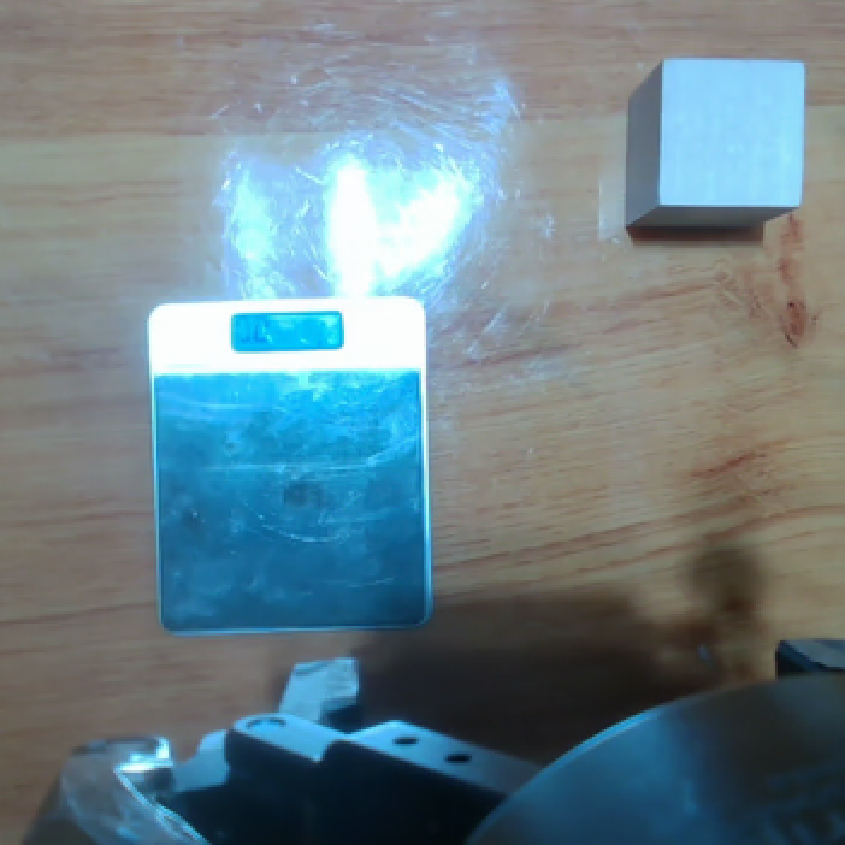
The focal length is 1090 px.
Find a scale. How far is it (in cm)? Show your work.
Pixel: (290, 376)
Opposite edges: (286, 303), (295, 630)
Span in the image = sqrt((295 - 286)**2 + (630 - 303)**2) = 327 px
True span ~ 12.5 cm
Depth = focal length * true span / span in the image = 1090 * 12.5 / 327 = 41.7 cm
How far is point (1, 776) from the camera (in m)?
0.429
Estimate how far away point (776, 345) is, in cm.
42.5
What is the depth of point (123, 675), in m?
0.428
